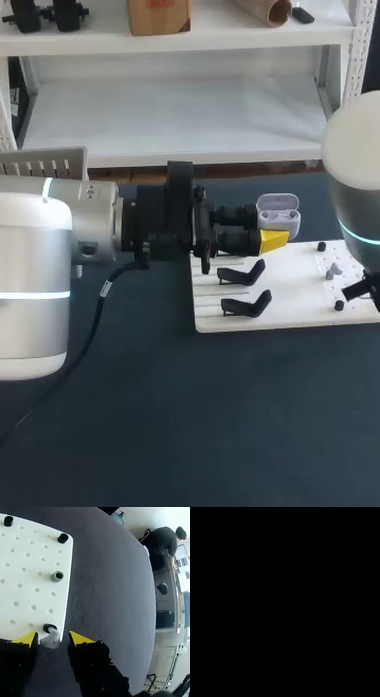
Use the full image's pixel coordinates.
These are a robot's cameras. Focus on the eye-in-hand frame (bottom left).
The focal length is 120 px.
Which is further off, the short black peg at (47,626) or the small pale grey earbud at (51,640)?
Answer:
the short black peg
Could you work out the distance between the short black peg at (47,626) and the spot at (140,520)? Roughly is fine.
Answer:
90 inches
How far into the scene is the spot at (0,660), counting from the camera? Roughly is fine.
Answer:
2 inches
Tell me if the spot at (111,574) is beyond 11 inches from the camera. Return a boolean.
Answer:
false
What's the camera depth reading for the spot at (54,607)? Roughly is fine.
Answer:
5 inches
